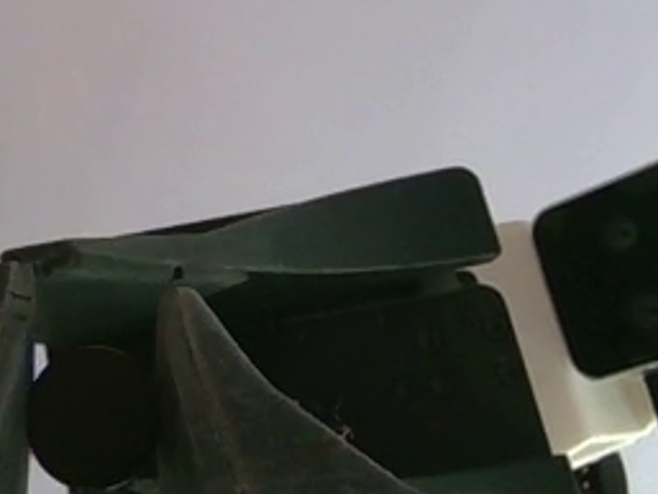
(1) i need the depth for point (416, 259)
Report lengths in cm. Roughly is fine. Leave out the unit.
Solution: 24
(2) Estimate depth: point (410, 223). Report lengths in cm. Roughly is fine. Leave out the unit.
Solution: 24
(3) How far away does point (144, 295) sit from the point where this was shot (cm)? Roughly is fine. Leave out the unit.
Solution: 18
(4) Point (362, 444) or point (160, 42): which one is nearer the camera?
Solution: point (362, 444)
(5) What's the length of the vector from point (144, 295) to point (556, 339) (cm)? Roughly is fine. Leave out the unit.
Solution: 12
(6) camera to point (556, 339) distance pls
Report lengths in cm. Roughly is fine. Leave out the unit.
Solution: 27
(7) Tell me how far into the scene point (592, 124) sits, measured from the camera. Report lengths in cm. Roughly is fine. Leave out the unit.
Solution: 87
